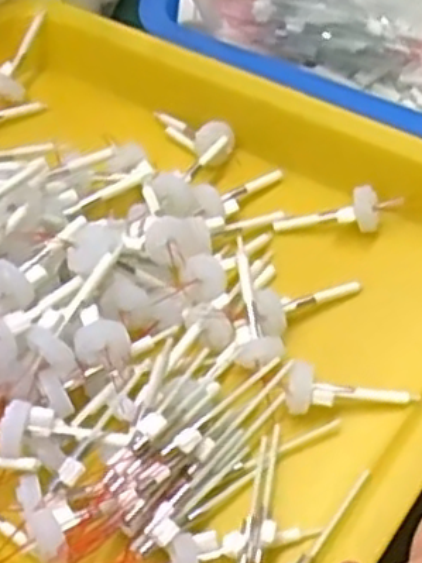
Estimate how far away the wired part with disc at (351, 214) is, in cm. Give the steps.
Endpoints: (272, 229), (403, 200)
Actual span ≈ 6.1 cm
Span in pixels = √((403 - 272)² + (229 - 200)²) = 134 px
Focal length ≈ 900 px
Depth = focal length × actual span / span in pixels = 900 × 6.1 / 134 = 41.0 cm
